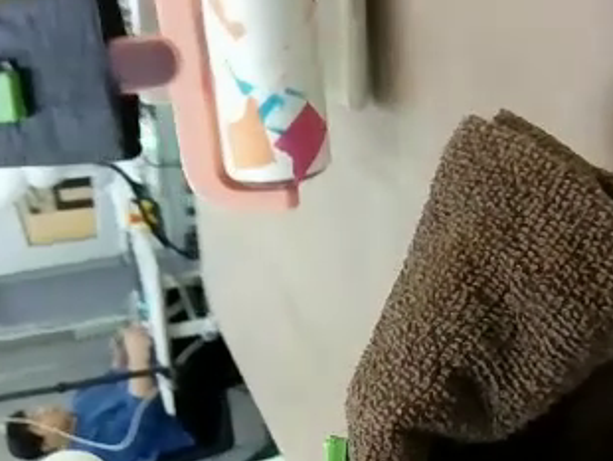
The depth of the surface at x=345, y=175 is 14.3 inches.
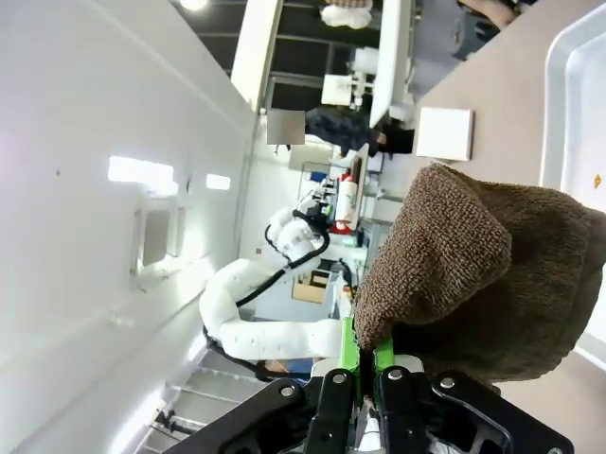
The depth of the brown cloth located at x=482, y=275 is 3.9 inches.
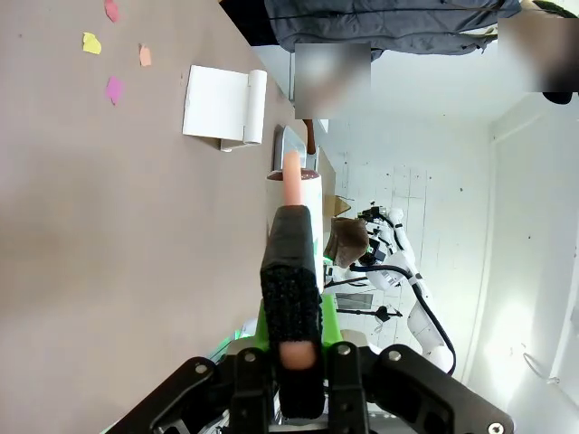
The depth of the surface at x=419, y=205 is 149.8 inches.
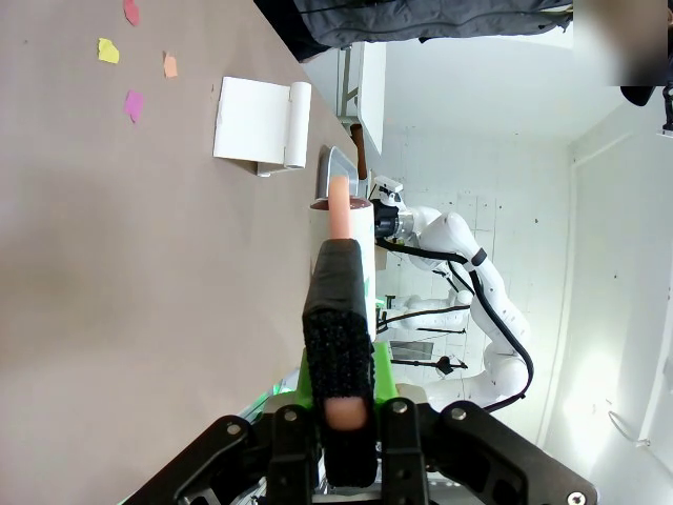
The depth of the roller located at x=339, y=305 is 4.0 inches.
